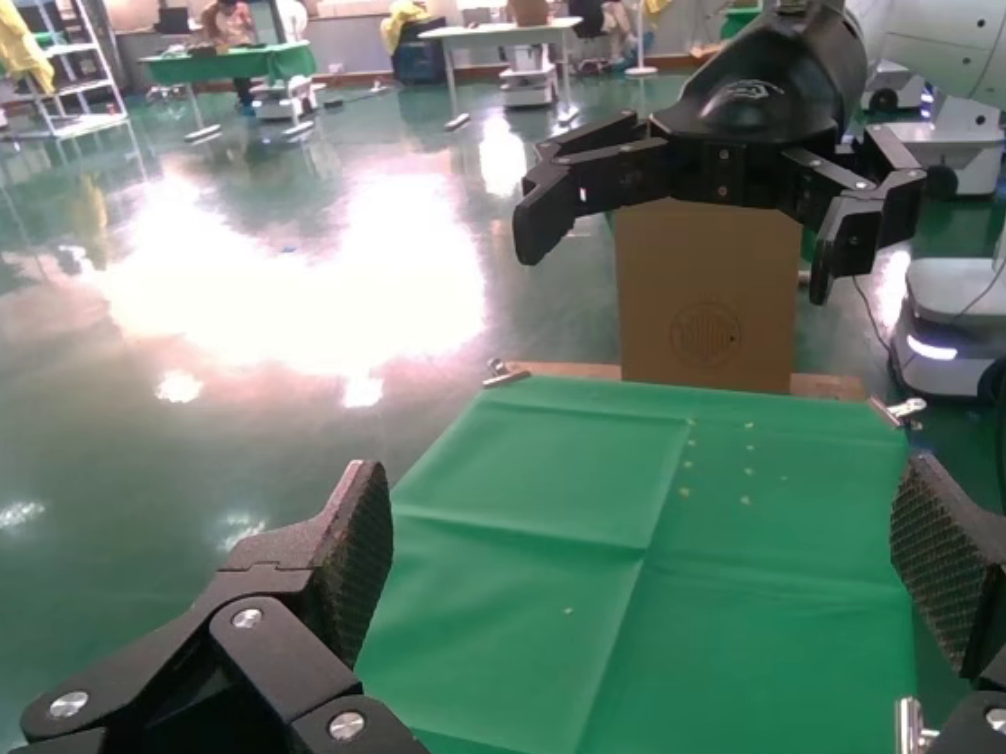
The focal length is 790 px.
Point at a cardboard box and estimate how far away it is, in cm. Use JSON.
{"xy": [707, 257], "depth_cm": 151.2}
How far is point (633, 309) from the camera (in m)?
1.584
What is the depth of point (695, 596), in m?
0.740
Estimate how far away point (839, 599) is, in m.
0.724
